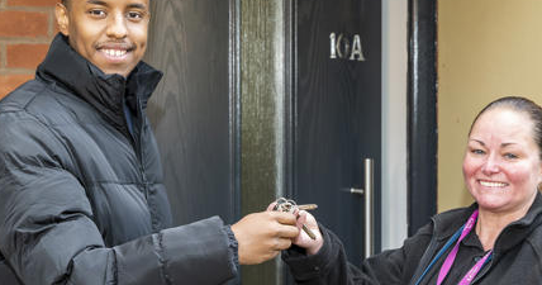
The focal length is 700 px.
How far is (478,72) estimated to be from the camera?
230cm

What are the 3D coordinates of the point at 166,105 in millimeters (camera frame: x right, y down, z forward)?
(-328, -115, 2211)

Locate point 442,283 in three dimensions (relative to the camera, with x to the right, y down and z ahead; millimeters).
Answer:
(424, 348, 1698)

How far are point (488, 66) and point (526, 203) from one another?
697 mm

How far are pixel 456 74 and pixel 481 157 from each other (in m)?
0.77

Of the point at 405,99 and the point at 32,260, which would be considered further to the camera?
the point at 405,99

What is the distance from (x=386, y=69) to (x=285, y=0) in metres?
0.45

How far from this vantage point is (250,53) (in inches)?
91.6

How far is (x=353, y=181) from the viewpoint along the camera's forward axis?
247cm

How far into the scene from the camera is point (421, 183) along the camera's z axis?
2.50 meters

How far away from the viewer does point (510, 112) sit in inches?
65.6

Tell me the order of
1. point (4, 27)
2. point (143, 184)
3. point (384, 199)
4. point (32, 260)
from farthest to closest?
1. point (384, 199)
2. point (4, 27)
3. point (143, 184)
4. point (32, 260)

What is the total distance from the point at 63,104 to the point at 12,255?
0.34m

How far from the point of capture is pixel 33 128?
4.26 ft

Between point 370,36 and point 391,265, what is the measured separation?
2.94ft

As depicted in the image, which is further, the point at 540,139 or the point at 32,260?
the point at 540,139

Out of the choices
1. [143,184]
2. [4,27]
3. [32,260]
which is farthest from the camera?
[4,27]

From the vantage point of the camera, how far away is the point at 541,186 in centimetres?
185

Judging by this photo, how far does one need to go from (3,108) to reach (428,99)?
5.21ft

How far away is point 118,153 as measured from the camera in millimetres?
1460

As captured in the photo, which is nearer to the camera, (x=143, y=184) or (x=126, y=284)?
(x=126, y=284)

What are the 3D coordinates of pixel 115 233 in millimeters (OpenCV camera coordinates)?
(-305, 180, 1385)

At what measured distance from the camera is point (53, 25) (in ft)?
6.91
